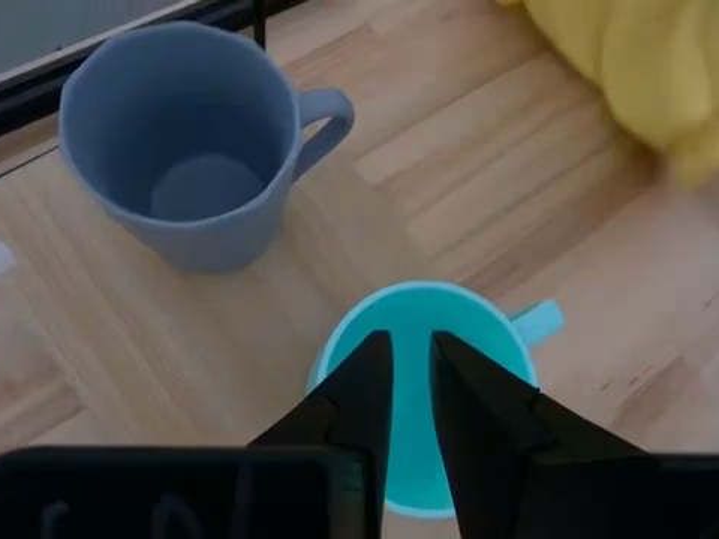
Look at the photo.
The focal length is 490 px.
For someone standing behind the camera and looking the same way, is the yellow cloth @ (704, 68) to their right or left?

right

Looking at a transparency of this image from the side where it reads correctly, is the yellow cloth @ (704, 68) to the right or left?

right

